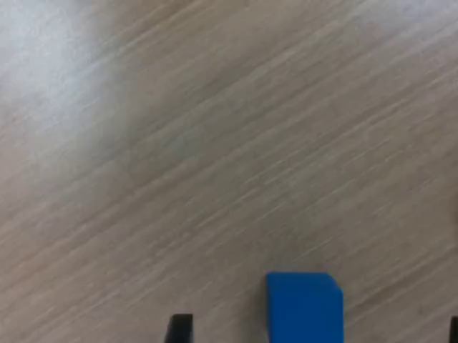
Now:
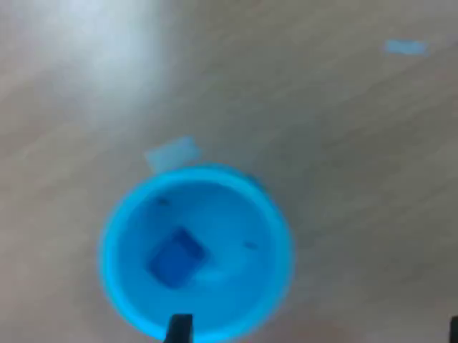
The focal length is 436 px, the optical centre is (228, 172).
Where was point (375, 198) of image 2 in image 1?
out of view
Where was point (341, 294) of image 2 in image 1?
out of view
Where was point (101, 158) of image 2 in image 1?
out of view
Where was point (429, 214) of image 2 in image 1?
out of view
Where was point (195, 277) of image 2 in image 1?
out of view
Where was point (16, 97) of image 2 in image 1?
out of view
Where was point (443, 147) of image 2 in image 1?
out of view
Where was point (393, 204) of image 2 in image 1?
out of view
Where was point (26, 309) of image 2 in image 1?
out of view
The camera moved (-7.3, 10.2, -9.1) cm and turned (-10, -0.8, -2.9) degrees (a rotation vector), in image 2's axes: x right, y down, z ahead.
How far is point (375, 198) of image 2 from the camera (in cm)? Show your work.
Same point in image 1: out of view, so can't triangulate
Depth ≈ 30.0 cm
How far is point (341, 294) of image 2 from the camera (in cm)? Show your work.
Same point in image 1: out of view, so can't triangulate
Depth ≈ 31.6 cm
